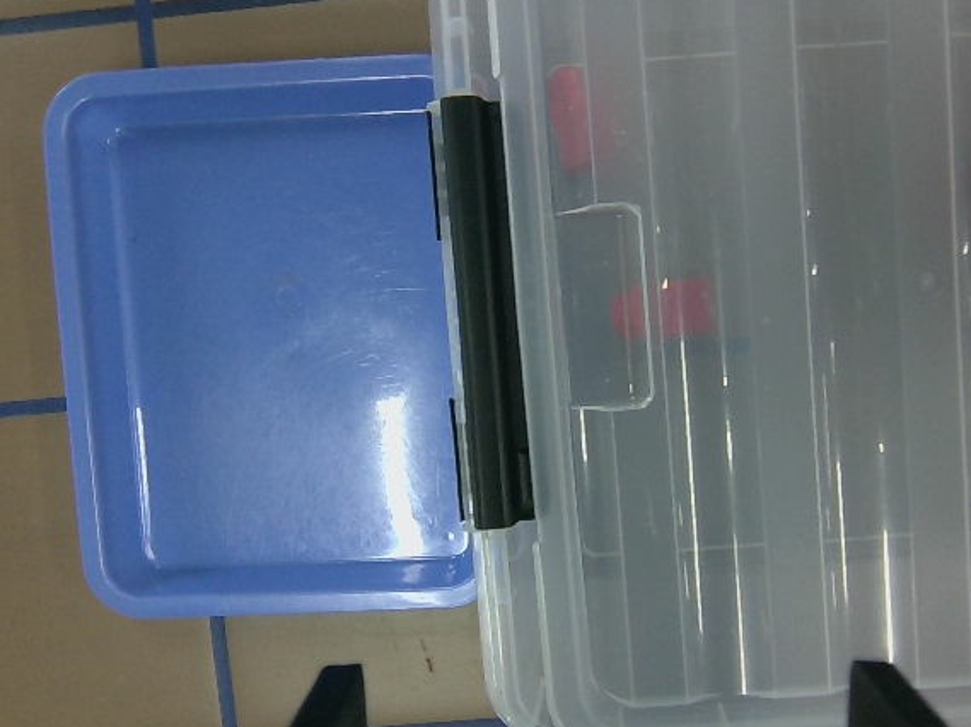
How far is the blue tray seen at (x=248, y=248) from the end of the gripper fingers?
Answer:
About 42.2 cm.
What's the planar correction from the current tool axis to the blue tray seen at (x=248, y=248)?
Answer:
Left by 20.4 cm, then up by 10.9 cm.
